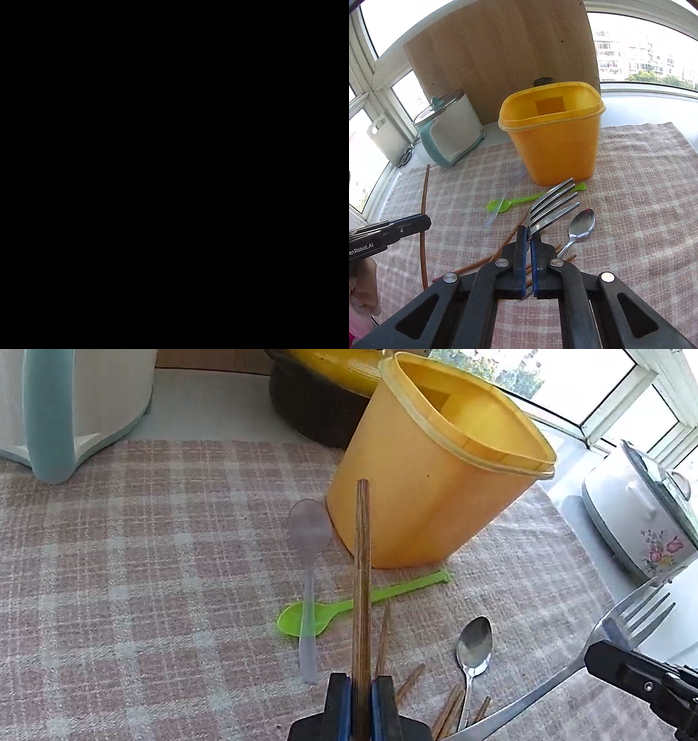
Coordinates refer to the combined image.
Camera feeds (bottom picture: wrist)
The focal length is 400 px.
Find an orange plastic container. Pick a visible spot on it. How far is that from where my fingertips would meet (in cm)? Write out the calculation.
Where the fingertips would meet: at (356, 690), depth ≈ 13.1 cm
Orange plastic container: at (440, 481), depth ≈ 23.7 cm
Forward = object depth − fingertip depth = 23.7 − 13.1 = 10.6 cm
Right of the fingertips ≈ 5.2 cm
Down from the fingertips ≈ -10.0 cm
Distance = √(forward² + right² + down²) = √(10.6² + 5.2² + (-10.0)²) = 15.5 cm
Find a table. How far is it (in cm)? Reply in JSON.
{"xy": [34, 630], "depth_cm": 17.7}
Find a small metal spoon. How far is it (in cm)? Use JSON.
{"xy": [474, 653], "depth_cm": 32.2}
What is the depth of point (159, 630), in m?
0.219
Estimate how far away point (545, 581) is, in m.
0.438
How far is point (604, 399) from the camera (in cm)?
91.4
